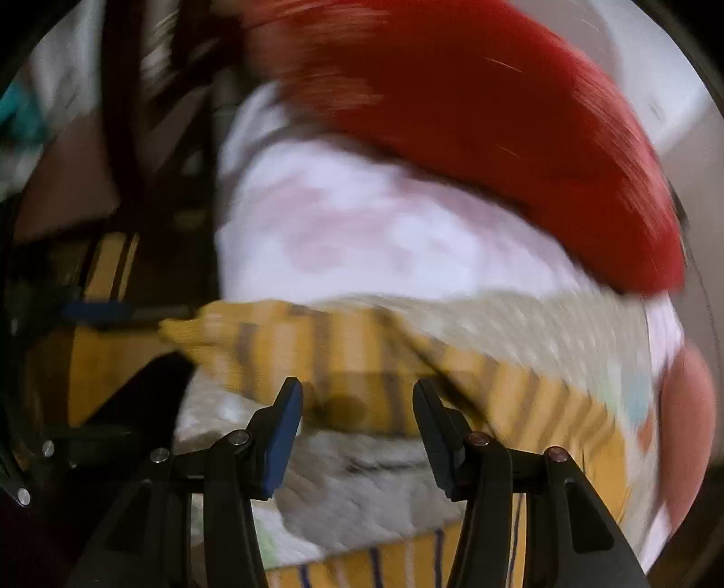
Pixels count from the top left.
far object the spot at [375, 230] vs the spot at [220, 377] ... spot at [375, 230]
farthest of the spot at [416, 456] and the spot at [331, 126] ... spot at [331, 126]
depth of the spot at [377, 173] (centimeters) ... 26.7
estimated 3D distance, the spot at [564, 341] to the spot at [331, 126] (centimeters) ... 35.4
the spot at [564, 341] depth (centimeters) ... 24.1
the spot at [347, 419] depth value (centimeters) ... 14.3
